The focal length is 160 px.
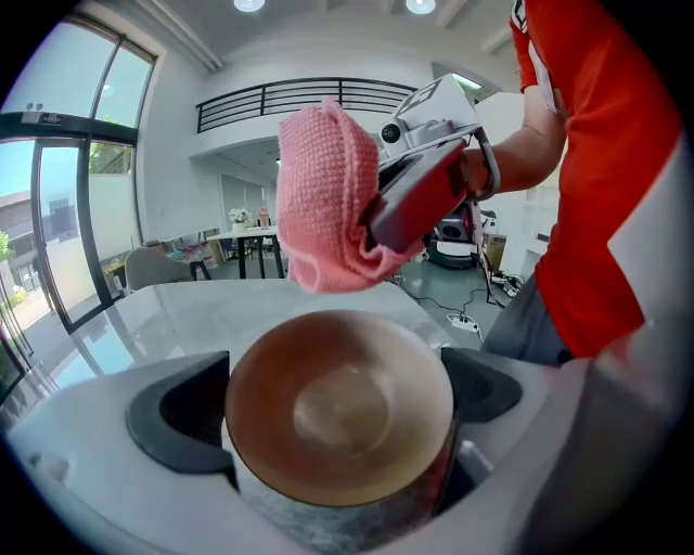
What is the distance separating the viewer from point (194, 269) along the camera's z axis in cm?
90.9

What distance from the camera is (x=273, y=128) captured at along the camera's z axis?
2.261 metres

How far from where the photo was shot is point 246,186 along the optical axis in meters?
4.911

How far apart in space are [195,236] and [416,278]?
3.906 m

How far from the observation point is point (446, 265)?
2.661m

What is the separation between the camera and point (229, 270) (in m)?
2.838

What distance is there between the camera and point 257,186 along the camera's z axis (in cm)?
564.9

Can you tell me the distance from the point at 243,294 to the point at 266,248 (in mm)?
4417

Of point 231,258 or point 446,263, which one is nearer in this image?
point 446,263

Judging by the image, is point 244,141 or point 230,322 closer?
point 230,322

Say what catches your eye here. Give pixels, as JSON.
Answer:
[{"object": "round brown bowl", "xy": [337, 408]}]

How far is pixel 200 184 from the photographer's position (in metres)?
2.697

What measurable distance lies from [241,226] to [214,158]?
12.883 feet

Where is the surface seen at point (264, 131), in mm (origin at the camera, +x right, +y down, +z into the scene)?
(-1445, -2639, 2261)

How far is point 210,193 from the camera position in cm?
311.4

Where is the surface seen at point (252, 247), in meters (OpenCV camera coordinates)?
(-2.410, -0.743, 4.012)

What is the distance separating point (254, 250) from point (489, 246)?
5.243m

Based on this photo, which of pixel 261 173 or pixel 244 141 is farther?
pixel 261 173
